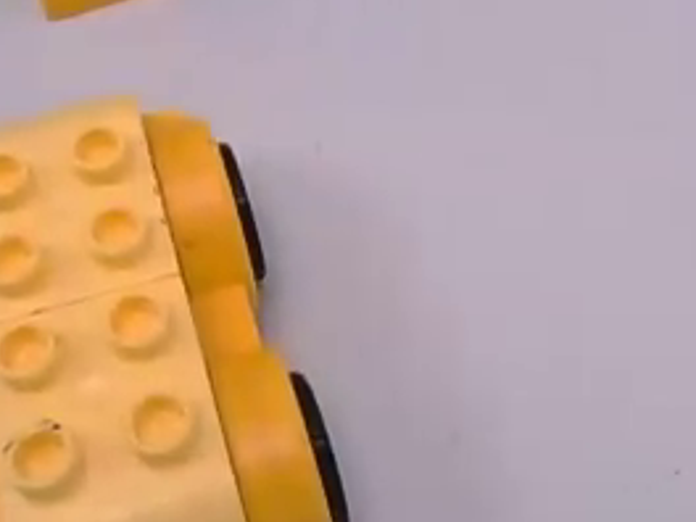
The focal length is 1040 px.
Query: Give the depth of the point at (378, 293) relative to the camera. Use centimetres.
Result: 19.8
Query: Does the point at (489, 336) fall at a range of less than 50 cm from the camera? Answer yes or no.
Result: yes
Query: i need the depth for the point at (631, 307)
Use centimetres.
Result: 19.7
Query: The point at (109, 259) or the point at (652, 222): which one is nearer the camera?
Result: point at (109, 259)
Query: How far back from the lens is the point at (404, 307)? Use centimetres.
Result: 19.7
